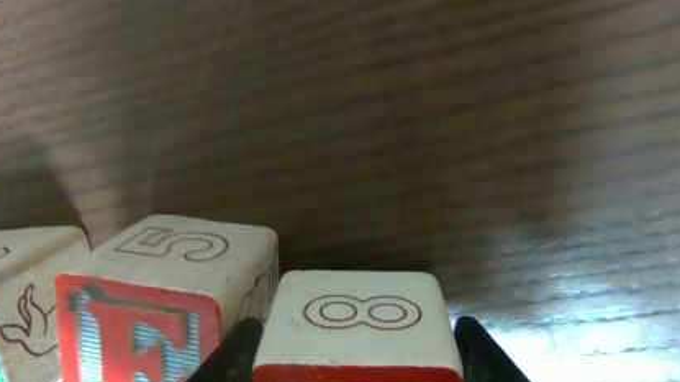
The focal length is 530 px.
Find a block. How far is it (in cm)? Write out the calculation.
Location: (356, 366)
Opposite edges: (254, 363), (459, 363)
Size in pixels = 459 − 254 = 205 px
Real size ≈ 2.8 cm
Depth = focal length × real size / size in pixels = 530 × 2.8 / 205 = 7.2 cm
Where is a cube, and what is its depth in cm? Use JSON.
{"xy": [177, 277], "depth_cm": 9.1}
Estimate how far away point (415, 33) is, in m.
0.10
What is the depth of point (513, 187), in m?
0.10
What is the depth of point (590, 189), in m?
0.10
